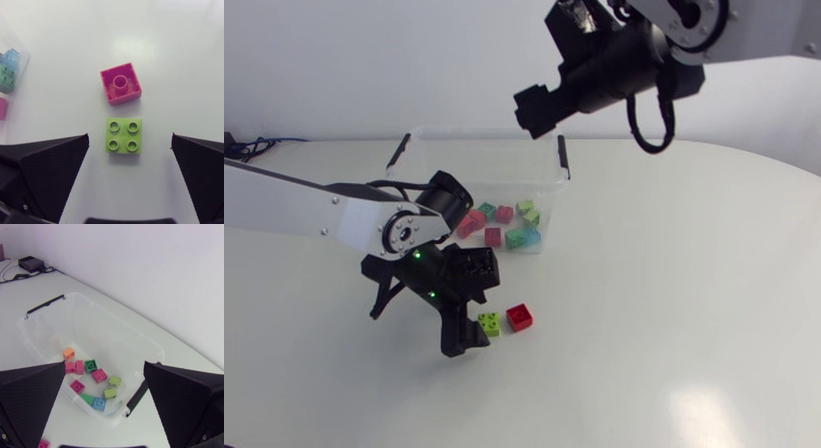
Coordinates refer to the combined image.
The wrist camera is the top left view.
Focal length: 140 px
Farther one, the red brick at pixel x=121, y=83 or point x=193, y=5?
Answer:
Point x=193, y=5
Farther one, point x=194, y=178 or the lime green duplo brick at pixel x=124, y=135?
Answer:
The lime green duplo brick at pixel x=124, y=135
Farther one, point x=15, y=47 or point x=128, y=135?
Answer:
Point x=15, y=47
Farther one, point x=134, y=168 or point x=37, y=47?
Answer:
Point x=37, y=47
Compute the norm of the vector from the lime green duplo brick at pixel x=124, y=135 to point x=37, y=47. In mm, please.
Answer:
187 millimetres
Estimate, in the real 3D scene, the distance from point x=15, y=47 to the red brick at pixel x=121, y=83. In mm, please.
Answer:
172 millimetres
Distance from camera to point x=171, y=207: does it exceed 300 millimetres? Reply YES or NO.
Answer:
NO
